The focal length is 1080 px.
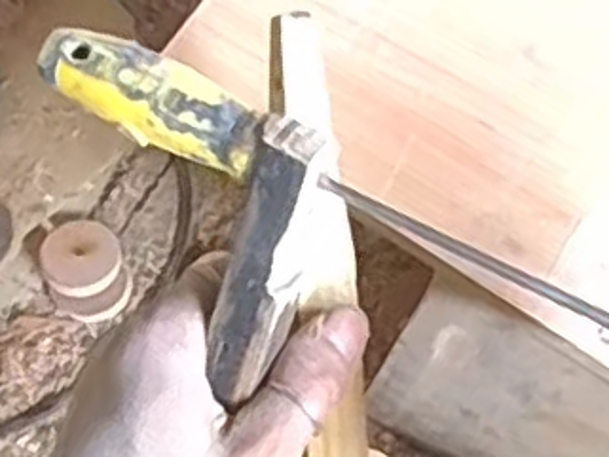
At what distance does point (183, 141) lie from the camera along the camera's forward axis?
293 millimetres

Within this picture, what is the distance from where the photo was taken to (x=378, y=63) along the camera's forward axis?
419 millimetres

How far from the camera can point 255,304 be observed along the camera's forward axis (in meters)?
0.293

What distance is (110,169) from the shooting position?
0.751 m

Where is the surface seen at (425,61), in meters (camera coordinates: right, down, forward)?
(0.048, -0.065, 0.424)

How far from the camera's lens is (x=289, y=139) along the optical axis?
280 millimetres

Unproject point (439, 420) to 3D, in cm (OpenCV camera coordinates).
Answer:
(7.5, 10.7, 59.9)

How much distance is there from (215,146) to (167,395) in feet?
0.220

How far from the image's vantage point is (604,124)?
0.420 meters

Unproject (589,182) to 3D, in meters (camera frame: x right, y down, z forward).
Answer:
(0.108, -0.017, 0.410)

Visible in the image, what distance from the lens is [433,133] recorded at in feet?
1.349

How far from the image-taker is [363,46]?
0.421 metres

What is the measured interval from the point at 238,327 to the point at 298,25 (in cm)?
10.6

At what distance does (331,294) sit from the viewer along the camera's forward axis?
0.330 metres
